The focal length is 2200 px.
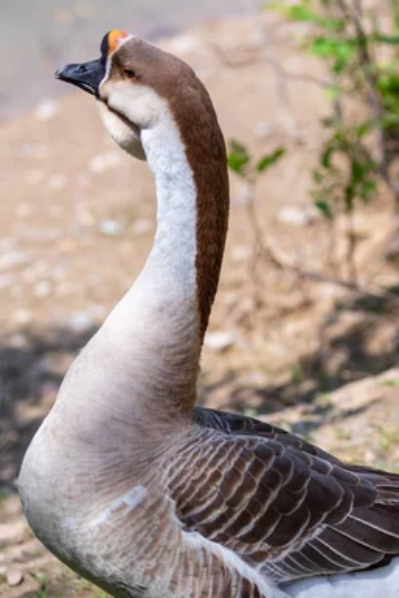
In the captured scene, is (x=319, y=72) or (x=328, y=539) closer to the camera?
(x=328, y=539)

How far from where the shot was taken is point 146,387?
5.87 m

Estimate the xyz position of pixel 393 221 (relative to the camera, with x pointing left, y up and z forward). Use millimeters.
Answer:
(-1228, 491, 13955)

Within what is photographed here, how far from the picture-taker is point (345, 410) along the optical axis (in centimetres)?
1039

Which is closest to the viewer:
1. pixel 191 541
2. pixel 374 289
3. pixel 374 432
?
pixel 191 541

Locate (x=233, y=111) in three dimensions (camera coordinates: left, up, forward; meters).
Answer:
(-0.29, 1.59, 18.69)

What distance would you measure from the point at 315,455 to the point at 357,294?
7611mm

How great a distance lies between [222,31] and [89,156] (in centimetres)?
501

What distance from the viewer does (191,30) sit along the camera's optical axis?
24.1m

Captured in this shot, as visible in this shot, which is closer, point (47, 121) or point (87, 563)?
point (87, 563)

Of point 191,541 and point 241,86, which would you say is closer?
point 191,541

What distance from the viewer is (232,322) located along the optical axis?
45.4 ft

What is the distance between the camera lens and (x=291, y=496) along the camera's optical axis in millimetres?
5823

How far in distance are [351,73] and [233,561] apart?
22.5ft

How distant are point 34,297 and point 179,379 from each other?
9.10 meters

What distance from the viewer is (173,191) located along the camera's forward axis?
227 inches

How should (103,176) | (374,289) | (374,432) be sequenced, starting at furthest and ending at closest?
(103,176) → (374,289) → (374,432)

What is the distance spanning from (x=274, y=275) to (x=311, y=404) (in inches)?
136

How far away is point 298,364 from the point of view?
42.8 ft

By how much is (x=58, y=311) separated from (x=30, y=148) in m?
5.08

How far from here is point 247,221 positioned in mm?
15962

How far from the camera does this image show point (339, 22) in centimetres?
1166

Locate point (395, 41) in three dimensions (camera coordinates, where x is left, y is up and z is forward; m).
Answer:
(-0.98, 1.29, 11.03)
